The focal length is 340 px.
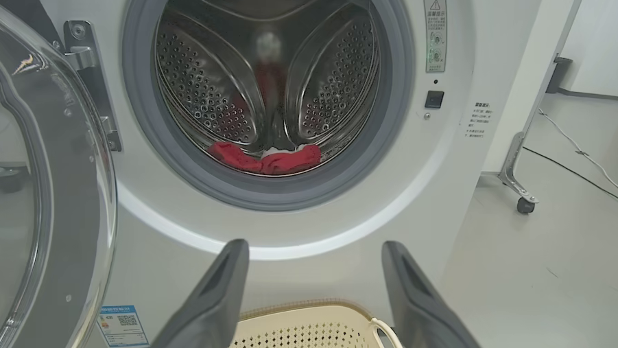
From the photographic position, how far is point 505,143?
3.781ft

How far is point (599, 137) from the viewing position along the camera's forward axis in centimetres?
191.6

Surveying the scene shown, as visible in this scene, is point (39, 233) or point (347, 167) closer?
point (39, 233)

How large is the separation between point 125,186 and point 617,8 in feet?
11.914

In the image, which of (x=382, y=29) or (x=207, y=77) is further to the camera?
(x=207, y=77)

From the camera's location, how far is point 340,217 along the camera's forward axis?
49.0cm

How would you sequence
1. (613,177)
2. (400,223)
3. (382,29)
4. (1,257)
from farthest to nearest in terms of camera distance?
(613,177), (400,223), (382,29), (1,257)

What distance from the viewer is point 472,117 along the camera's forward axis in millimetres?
425

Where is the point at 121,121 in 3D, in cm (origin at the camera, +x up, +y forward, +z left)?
(5.8, 39.4, 21.3)

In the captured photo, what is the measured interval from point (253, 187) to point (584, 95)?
351.7 centimetres

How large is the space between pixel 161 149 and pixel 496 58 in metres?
0.408

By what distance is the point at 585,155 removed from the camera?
1.628 metres

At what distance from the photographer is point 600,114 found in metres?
2.424

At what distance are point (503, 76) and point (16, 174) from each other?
1.613ft

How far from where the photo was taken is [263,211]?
0.468 m

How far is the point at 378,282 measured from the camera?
1.768 feet

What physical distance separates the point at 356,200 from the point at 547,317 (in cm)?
59.7

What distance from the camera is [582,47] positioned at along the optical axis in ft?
8.798

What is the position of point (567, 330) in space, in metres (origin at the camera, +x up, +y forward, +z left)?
(-0.342, 0.664, -0.573)

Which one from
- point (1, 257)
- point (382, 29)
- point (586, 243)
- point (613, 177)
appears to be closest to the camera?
point (1, 257)

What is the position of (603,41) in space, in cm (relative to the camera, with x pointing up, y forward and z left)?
(107.8, 266.3, -236.8)

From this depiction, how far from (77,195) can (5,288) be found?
0.084 metres

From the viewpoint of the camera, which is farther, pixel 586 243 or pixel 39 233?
pixel 586 243
